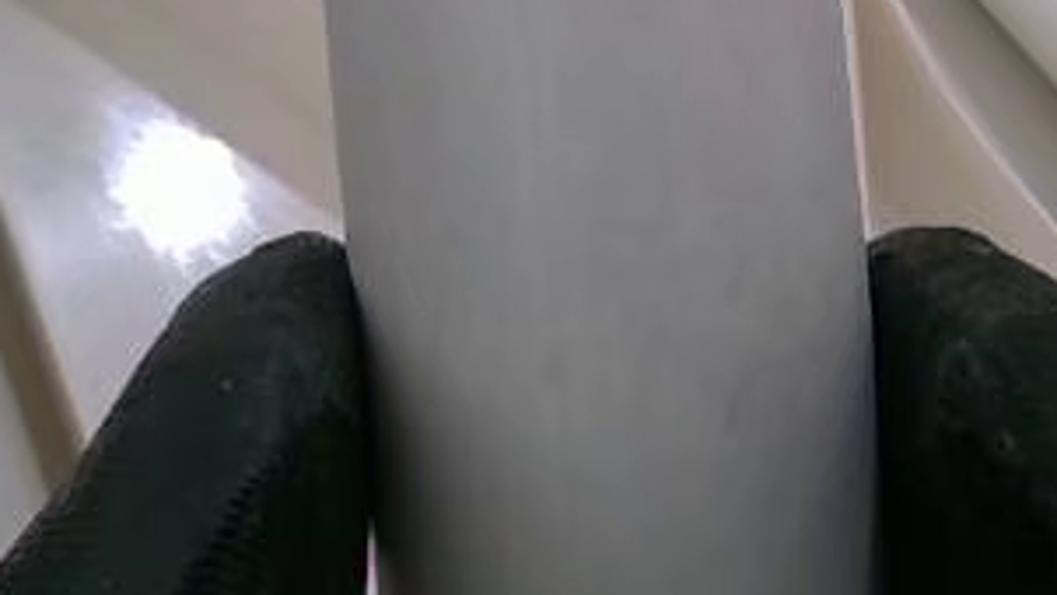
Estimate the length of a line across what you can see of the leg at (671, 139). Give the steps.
Actual span ≈ 3.1 cm
Endpoints: (342, 169), (851, 123)
Span in pixels = √((851 − 342)² + (169 − 123)²) = 511 px
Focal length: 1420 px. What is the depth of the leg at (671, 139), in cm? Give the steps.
Depth = focal length × actual span / span in pixels = 1420 × 3.1 / 511 = 8.6 cm
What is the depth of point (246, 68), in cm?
23.7
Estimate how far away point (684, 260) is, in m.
0.079
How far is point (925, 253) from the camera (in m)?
0.085
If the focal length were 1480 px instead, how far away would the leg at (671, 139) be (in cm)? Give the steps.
Depth = focal length × actual span / span in pixels = 1480 × 3.1 / 511 = 9.0 cm
